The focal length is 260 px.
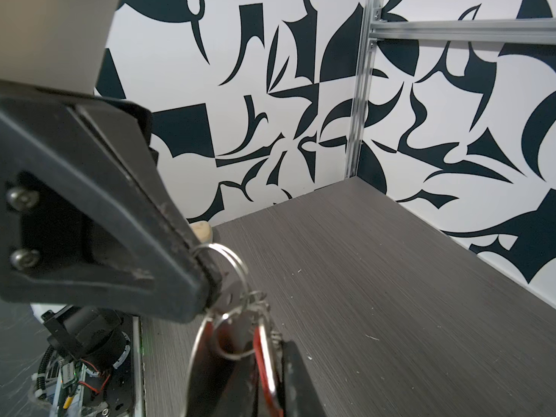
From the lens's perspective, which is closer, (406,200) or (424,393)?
(424,393)

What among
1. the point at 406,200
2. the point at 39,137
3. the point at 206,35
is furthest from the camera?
the point at 406,200

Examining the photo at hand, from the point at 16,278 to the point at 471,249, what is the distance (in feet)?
2.571

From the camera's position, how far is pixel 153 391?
0.397m

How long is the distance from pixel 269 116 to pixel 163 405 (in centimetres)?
63.2

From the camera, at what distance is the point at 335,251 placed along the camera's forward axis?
618mm

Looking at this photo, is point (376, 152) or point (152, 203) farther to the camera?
point (376, 152)

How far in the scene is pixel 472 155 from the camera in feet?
1.892

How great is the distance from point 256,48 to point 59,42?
1.975 ft

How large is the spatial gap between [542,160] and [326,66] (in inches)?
20.14

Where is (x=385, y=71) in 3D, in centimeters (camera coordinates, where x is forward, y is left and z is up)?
(71.2, -29.8, 35.7)

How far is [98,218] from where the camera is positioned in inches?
2.88

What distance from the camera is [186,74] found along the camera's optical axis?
0.568 m

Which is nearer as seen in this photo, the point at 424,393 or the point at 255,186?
the point at 424,393

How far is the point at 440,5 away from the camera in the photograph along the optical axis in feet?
1.798

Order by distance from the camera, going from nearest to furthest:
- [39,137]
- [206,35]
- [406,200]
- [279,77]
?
[39,137] < [206,35] < [279,77] < [406,200]

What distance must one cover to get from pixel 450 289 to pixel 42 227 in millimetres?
631

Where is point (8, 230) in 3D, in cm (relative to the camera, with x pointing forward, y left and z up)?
(7.9, 8.6, -0.7)

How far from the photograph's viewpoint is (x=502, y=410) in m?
0.368

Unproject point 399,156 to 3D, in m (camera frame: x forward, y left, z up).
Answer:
(0.750, -0.351, 0.141)

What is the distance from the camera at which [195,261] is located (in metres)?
0.075

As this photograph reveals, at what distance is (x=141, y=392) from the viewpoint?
39.5 cm

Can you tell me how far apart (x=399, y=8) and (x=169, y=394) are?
89.7 cm
